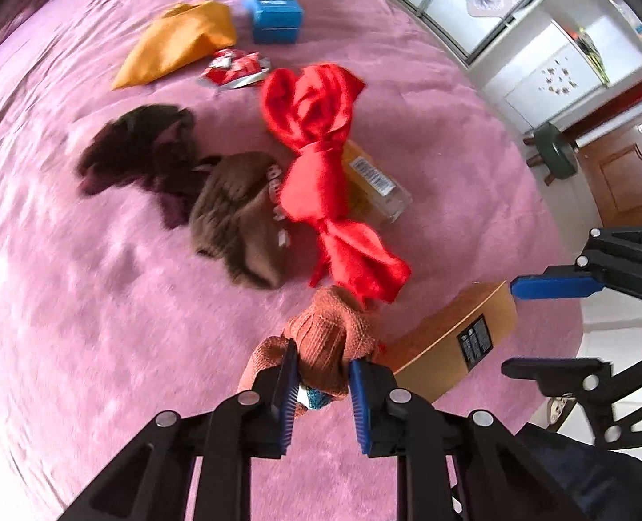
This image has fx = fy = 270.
Taking the spot at column 306, row 233 as the reference, the spot at column 507, row 152 is farther away by 0.10 metres.
Going straight from the spot at column 282, row 353 to the spot at column 324, row 198 covers 0.09 metres.
Of the spot at column 375, row 90 and the spot at column 324, row 198, the one farther from the camera is the spot at column 375, row 90.
The depth of the spot at column 262, row 258 is 0.15 metres.
The distance from the spot at column 262, row 258 to the spot at column 306, row 233 is 0.04 metres.
In camera coordinates, the spot at column 282, row 353 has a depth of 0.11 metres.
The spot at column 244, row 434 appears at a camera distance of 0.06 metres.
The distance from the spot at column 375, row 90 to the spot at column 507, row 152 is 0.19 metres.
